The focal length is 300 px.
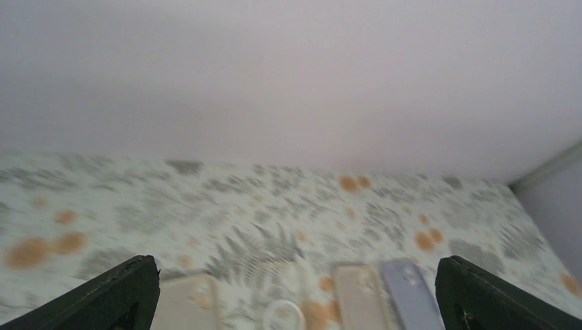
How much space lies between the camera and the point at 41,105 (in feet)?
1.212

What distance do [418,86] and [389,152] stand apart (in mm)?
164

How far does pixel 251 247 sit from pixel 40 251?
0.854 feet

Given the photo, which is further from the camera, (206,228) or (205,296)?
(206,228)

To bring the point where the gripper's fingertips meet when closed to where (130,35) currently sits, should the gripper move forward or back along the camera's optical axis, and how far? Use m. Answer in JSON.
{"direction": "forward", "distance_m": 0.225}

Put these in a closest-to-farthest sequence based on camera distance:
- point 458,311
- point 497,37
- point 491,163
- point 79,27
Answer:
point 458,311 → point 79,27 → point 497,37 → point 491,163

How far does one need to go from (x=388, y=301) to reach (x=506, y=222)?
42.4 centimetres

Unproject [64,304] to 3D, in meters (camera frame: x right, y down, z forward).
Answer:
(-0.048, 0.029, 0.061)

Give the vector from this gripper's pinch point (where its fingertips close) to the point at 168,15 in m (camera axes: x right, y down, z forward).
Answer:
(-0.132, -0.191, 0.215)

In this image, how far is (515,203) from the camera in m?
0.746

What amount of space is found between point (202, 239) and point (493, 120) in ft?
1.880

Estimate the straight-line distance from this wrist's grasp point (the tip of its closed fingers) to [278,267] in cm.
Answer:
36.7

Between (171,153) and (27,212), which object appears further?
(171,153)

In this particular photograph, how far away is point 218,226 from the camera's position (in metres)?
0.449

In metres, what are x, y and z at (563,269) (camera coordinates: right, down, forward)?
(0.601, 0.234, 0.652)

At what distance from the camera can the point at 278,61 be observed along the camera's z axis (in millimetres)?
381

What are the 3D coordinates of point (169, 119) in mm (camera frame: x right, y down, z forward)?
(-177, -64, 428)

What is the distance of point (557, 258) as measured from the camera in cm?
66.9

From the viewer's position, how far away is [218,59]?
0.364 meters

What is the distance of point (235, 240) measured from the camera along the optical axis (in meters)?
0.445

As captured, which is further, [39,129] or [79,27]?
[39,129]

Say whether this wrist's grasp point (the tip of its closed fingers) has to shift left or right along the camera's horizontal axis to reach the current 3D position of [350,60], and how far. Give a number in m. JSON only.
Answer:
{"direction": "right", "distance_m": 0.077}

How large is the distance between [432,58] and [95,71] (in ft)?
1.450

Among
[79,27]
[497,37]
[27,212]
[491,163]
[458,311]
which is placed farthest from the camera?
[491,163]

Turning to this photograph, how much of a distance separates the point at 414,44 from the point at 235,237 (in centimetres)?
37.2

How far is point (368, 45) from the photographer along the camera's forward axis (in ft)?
1.267

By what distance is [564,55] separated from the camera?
463mm
